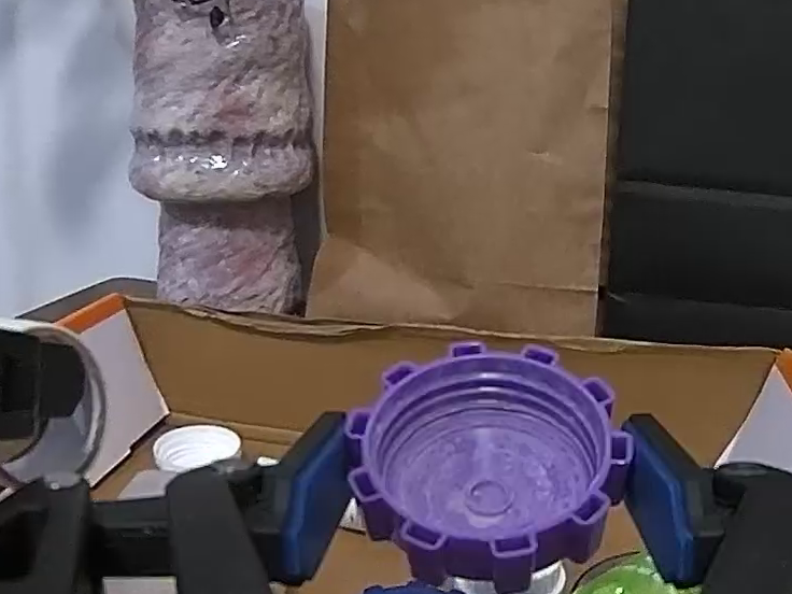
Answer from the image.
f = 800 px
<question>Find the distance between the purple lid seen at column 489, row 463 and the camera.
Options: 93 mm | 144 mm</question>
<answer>144 mm</answer>
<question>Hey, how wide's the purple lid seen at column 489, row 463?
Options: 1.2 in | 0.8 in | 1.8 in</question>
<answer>1.8 in</answer>
